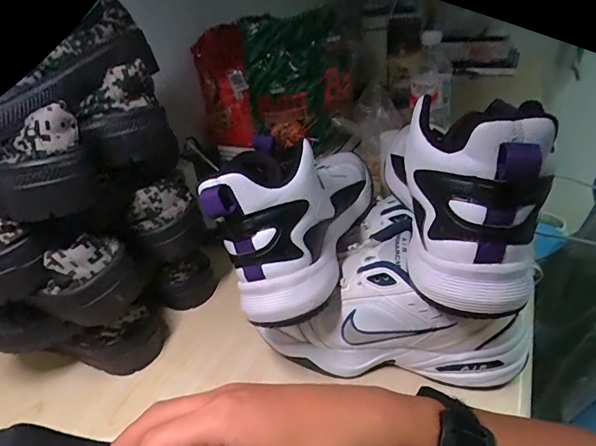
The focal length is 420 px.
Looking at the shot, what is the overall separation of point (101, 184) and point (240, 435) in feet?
0.88

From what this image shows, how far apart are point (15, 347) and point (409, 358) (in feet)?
1.22

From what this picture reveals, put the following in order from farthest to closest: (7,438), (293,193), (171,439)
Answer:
(293,193), (7,438), (171,439)

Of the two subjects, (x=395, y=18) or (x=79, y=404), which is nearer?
(x=79, y=404)

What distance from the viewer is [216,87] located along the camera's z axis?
29.44 inches

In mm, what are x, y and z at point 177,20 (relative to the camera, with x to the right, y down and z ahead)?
(-207, -350, 720)

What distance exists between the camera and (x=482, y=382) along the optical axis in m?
0.37

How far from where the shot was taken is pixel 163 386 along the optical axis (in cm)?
41.8

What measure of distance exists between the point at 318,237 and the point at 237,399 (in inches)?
6.74

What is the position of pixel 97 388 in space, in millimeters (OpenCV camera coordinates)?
(-200, 165, 417)

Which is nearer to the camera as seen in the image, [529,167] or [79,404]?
[529,167]

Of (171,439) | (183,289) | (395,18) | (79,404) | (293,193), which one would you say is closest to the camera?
(171,439)

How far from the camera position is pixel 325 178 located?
437mm

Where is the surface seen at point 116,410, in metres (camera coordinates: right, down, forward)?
(-0.172, 0.177, 0.395)

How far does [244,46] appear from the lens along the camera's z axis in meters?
0.71

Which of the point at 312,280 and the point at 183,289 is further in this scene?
the point at 183,289

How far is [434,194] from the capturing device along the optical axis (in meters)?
0.28

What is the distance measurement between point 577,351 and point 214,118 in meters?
0.65

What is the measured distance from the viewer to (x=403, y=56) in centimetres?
104.7

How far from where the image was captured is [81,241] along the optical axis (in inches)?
13.62

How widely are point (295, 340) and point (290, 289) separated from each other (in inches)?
3.92

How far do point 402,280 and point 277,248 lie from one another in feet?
0.35

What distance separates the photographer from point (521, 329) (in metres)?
0.35
